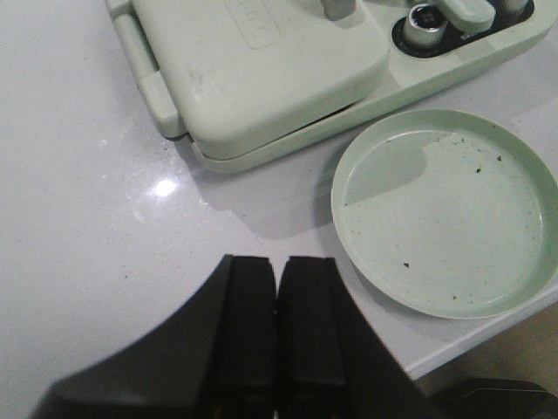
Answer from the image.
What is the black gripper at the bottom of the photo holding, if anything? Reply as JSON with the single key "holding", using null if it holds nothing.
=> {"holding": null}
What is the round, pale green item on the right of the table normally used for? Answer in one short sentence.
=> It is a plate, normally used for serving food.
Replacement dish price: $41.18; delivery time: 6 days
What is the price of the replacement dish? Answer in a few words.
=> $41.18
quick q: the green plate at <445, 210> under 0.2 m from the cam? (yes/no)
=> No.
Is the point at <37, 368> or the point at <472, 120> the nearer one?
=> The point at <37, 368>.
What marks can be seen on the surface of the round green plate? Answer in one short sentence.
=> It has a few small dark specks on it.
